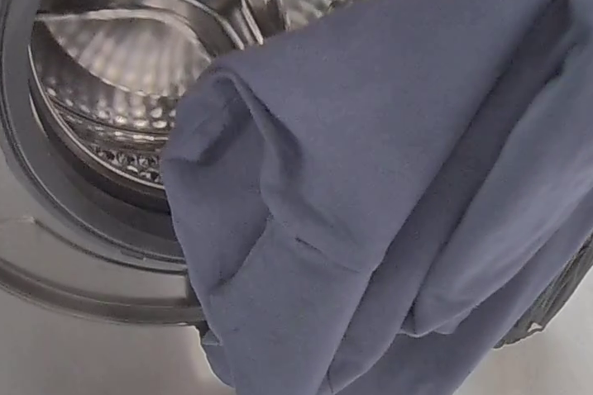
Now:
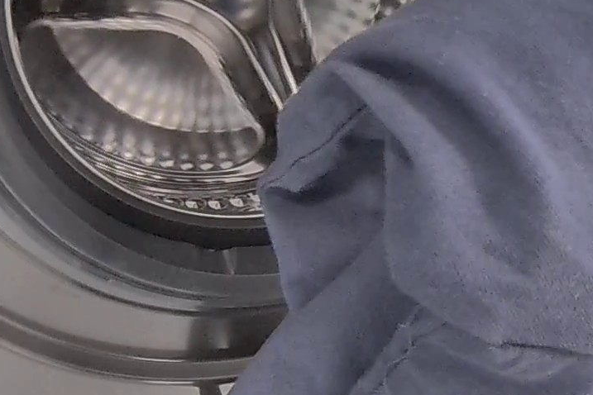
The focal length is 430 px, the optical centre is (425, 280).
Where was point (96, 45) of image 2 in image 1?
[84, 31]
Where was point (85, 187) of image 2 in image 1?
[104, 183]
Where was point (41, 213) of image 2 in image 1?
[91, 221]
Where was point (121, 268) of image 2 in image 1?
[150, 250]
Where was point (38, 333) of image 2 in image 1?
[90, 300]
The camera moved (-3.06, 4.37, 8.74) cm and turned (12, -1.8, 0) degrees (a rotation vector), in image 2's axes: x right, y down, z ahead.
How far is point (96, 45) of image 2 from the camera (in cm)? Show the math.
Same point in image 1: (84, 31)
Lens distortion: too large to triangulate
Depth by eye ~ 32.4 cm
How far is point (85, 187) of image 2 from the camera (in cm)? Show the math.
Same point in image 1: (104, 183)
Lens distortion: too large to triangulate
Depth by eye ~ 20.8 cm
